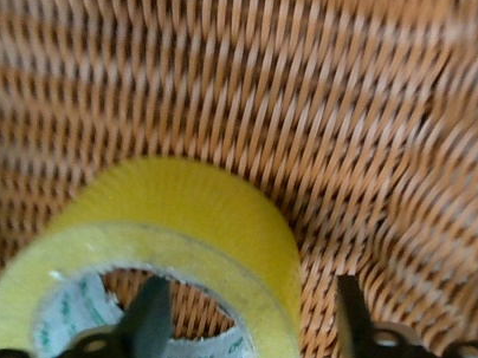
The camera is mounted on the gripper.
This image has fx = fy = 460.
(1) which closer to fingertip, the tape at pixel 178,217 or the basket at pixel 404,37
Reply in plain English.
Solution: The fingertips lie closer to one of the tape at pixel 178,217 and the basket at pixel 404,37: the tape.
